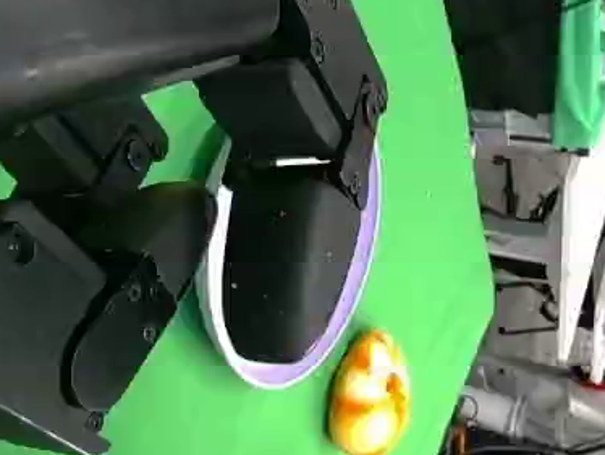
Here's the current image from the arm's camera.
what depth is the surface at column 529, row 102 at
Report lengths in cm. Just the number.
103
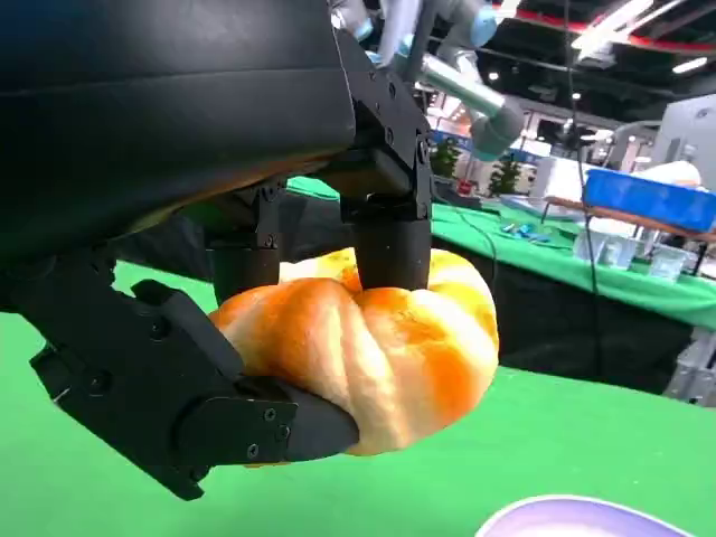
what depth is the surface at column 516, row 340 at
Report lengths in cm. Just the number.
81
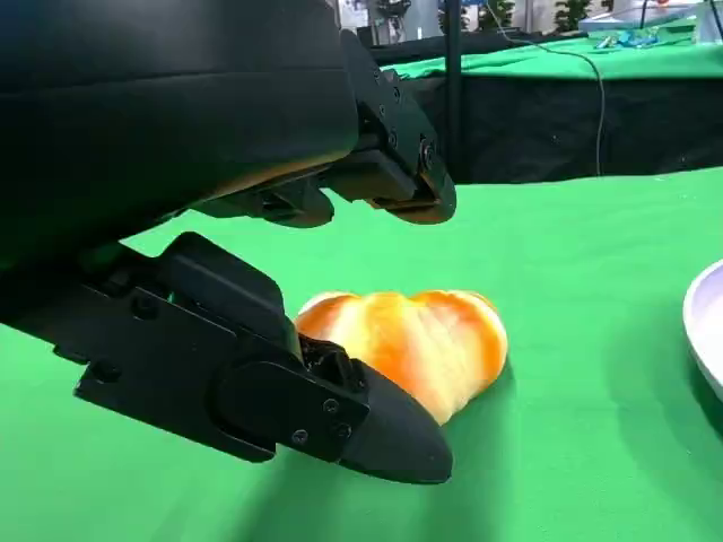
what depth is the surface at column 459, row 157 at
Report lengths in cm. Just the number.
76
